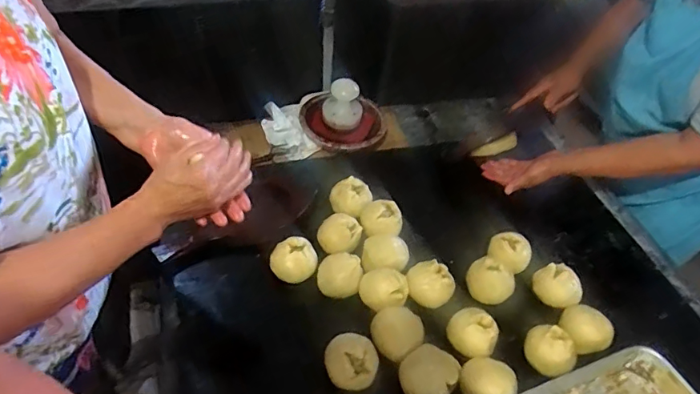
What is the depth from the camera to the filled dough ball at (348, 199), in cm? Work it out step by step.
Opposite edges: (362, 180), (334, 212)
Actual size parallel to the image plane ≈ 7.8 cm
Apparent size = √((362 - 334)² + (212 - 180)²) = 43 px
Focal length ≈ 490 px
Depth = focal length · actual size / apparent size = 490 · 7.8 / 43 = 88.9 cm
